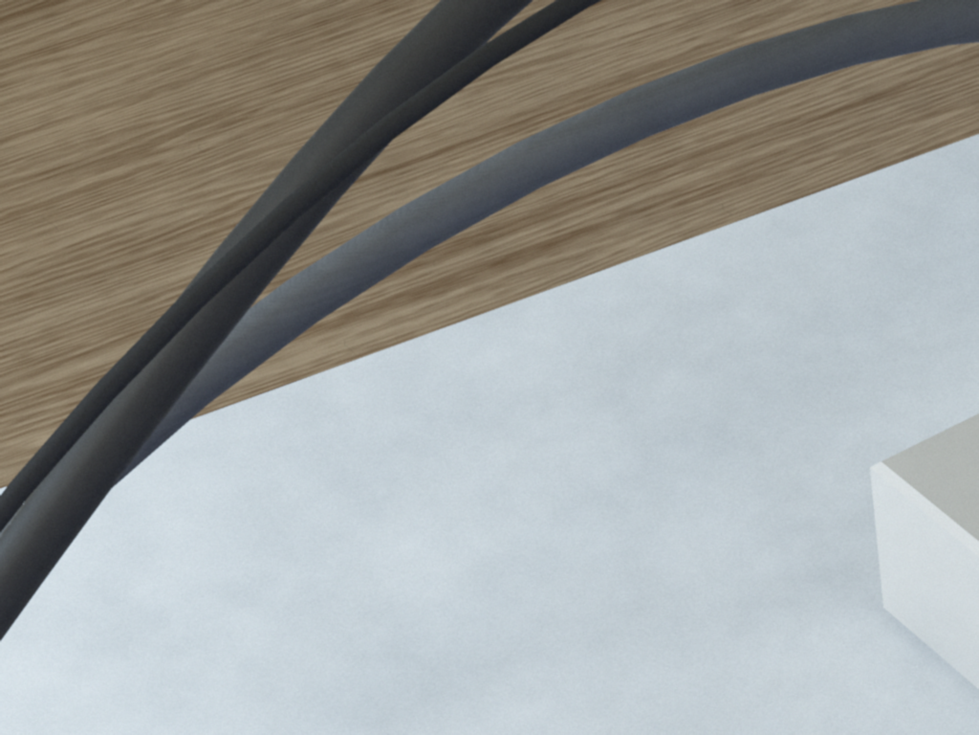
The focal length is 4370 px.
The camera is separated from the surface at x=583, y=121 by 857 mm.
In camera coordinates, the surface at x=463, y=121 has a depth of 2512 mm.
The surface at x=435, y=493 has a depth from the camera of 1131 mm.
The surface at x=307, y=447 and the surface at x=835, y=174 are 1295 mm apart.
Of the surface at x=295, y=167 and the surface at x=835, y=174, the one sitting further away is the surface at x=835, y=174.
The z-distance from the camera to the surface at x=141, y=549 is 1128 mm.
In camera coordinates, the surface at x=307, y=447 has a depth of 1154 mm.
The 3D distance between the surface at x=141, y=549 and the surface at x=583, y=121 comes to 308 mm.
